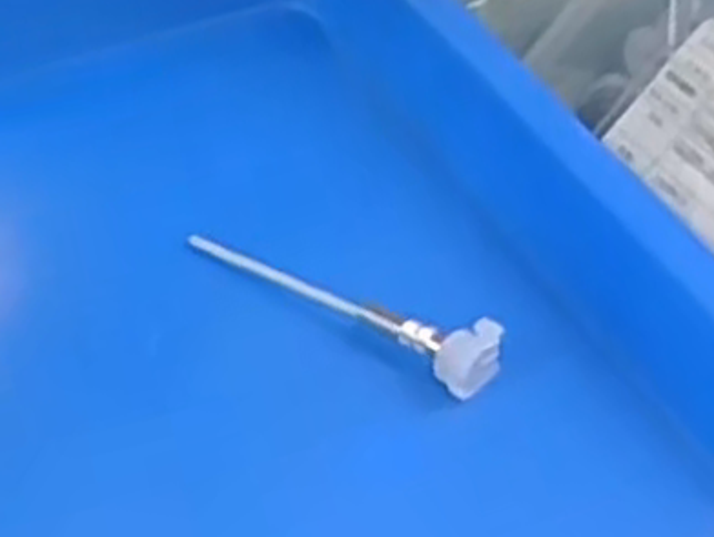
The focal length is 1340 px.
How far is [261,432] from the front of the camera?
0.337 metres

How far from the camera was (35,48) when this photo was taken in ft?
1.443

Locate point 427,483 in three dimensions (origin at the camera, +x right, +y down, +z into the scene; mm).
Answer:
(17, 53, 332)

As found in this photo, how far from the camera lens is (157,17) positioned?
17.51 inches

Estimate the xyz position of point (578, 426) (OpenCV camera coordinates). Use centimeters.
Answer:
(5.4, 3.9, 32.5)

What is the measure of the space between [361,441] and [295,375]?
0.94 inches

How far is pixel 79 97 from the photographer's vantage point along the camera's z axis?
17.53 inches

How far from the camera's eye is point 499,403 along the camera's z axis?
1.090 feet

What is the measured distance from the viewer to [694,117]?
0.352 m

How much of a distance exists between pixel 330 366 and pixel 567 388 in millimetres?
60

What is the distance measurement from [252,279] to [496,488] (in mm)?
85

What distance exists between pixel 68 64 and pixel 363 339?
0.533ft

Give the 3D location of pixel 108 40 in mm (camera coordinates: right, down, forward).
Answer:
(-81, -74, 445)

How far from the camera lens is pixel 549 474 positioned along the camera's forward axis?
326mm

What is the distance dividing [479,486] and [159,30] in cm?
20.0

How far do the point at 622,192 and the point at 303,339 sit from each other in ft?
0.298

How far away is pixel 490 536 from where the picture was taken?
32.6 centimetres

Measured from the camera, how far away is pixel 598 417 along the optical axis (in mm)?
324
